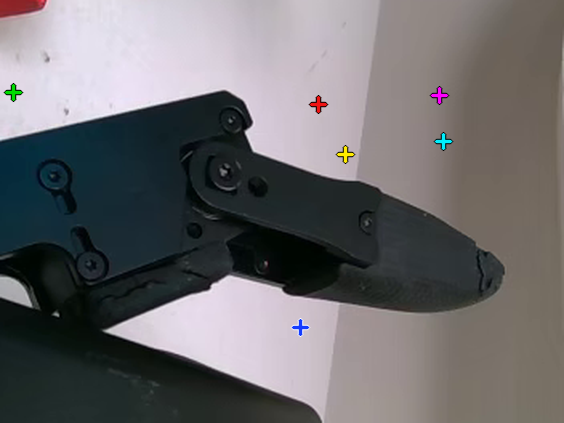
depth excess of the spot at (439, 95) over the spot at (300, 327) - 25.1 cm
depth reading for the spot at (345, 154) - 76.5 cm
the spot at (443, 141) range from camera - 87.2 cm
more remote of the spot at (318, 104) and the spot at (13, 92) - the spot at (318, 104)
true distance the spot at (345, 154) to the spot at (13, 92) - 53.2 cm
